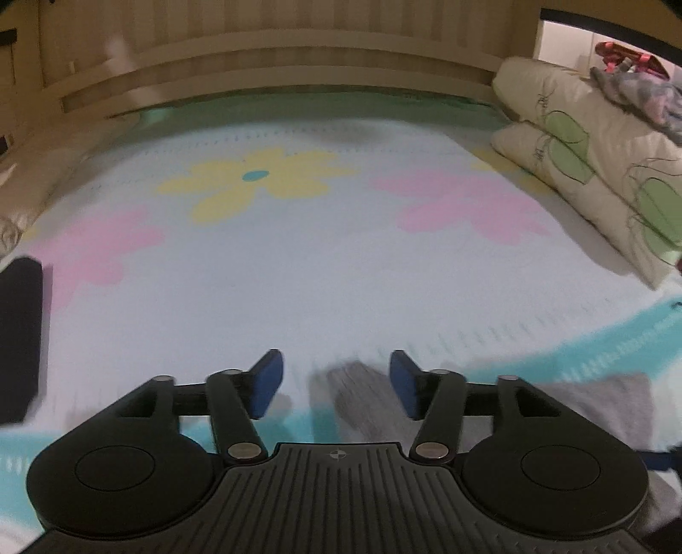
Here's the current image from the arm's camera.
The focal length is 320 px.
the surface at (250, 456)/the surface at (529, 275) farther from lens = The surface at (529, 275).
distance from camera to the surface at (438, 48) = 92.5 cm.
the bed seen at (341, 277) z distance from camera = 34.2 cm.
